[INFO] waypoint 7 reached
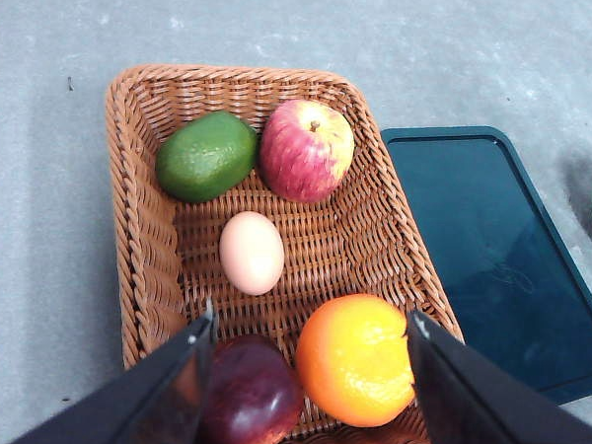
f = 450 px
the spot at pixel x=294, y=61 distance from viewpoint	472 millimetres.
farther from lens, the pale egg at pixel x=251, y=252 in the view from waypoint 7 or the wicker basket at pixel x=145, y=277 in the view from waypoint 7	The pale egg.
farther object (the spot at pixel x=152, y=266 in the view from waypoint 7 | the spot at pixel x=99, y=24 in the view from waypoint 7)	The spot at pixel x=99, y=24 in the view from waypoint 7.
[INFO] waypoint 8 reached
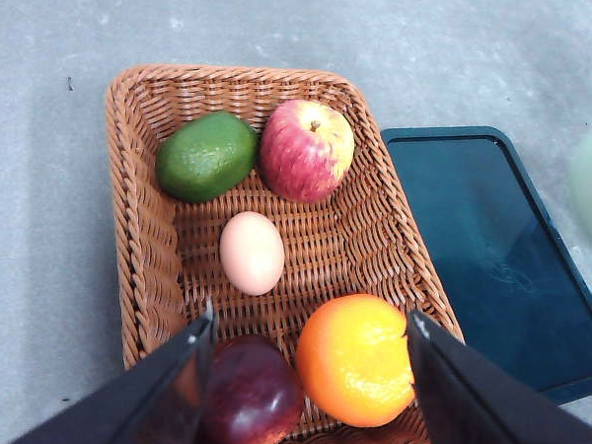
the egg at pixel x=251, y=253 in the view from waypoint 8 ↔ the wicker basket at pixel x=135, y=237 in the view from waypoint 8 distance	72 millimetres.
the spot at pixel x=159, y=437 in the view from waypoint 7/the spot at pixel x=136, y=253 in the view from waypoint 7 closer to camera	The spot at pixel x=159, y=437 in the view from waypoint 7.
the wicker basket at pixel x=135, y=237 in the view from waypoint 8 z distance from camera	266 millimetres.
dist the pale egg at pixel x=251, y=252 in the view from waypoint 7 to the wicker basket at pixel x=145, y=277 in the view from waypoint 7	69 millimetres.
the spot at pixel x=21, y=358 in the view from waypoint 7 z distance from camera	283 millimetres.
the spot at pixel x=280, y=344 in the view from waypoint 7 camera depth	312 millimetres.
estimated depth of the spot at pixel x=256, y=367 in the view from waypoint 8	240 millimetres.
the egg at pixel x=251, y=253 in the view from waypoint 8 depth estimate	297 millimetres.
